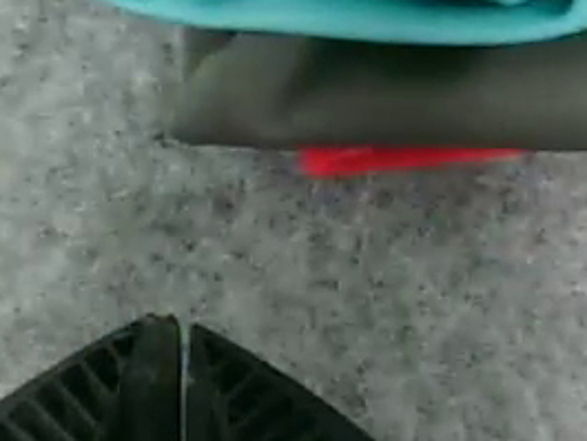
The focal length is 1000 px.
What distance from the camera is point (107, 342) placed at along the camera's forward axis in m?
0.122

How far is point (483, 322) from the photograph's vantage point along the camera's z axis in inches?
5.57

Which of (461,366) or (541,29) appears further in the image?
(461,366)

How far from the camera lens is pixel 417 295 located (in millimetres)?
141

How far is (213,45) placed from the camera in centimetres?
11.3

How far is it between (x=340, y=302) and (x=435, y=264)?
0.014m

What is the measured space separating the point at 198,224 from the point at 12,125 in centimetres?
2.9

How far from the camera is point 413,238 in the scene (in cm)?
14.1

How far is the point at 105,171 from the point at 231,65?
0.034 metres

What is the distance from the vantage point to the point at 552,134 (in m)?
0.115

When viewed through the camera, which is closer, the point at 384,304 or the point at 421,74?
the point at 421,74

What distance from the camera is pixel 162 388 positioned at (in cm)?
11.9

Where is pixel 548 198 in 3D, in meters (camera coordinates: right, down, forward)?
(0.036, -0.003, 0.143)

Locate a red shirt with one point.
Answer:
[404, 158]

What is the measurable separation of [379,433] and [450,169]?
0.038 meters

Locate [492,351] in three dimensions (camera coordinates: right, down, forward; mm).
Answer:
(28, 18, 141)

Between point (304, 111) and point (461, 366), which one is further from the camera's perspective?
point (461, 366)

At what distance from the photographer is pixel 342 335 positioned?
13.9 centimetres
